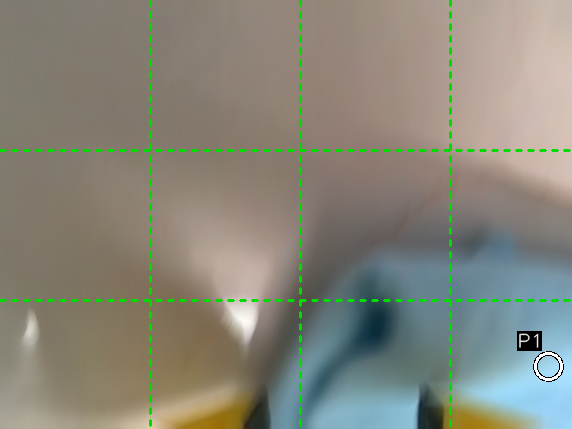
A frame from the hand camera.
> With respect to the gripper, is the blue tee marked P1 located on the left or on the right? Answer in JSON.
{"estimate": "right"}
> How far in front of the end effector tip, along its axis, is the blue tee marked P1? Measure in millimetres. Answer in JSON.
{"estimate_mm": 23}
